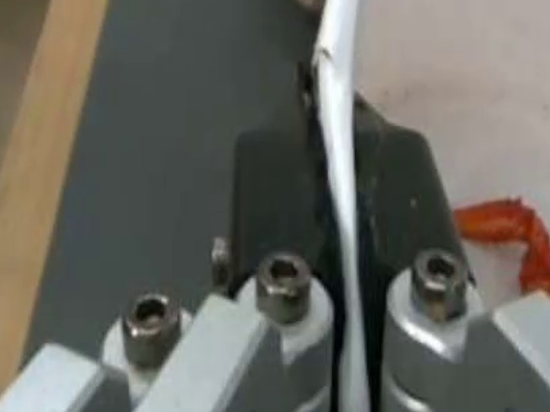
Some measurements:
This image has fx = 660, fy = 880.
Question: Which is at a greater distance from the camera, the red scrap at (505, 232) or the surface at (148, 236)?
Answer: the surface at (148, 236)

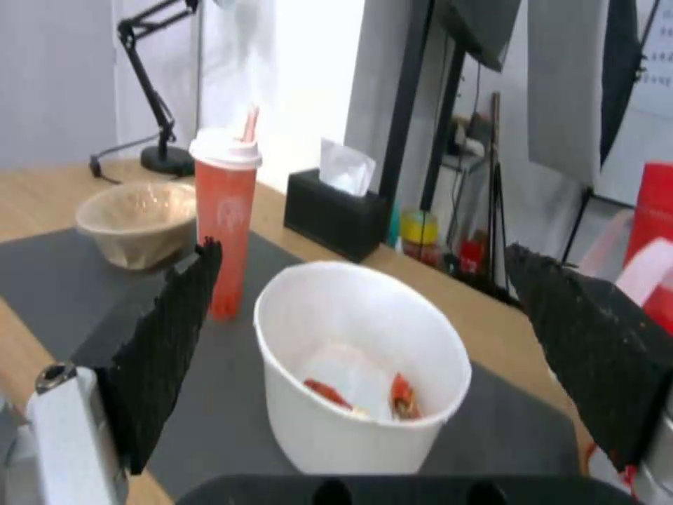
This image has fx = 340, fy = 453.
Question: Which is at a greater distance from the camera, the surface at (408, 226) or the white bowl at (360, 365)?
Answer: the surface at (408, 226)

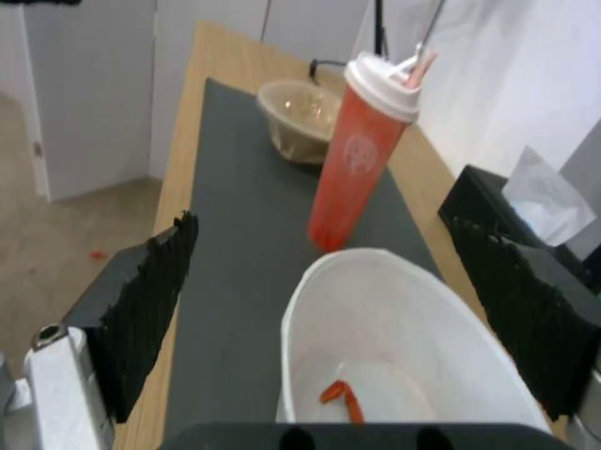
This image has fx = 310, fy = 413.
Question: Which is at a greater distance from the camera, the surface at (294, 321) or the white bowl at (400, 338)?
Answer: the white bowl at (400, 338)

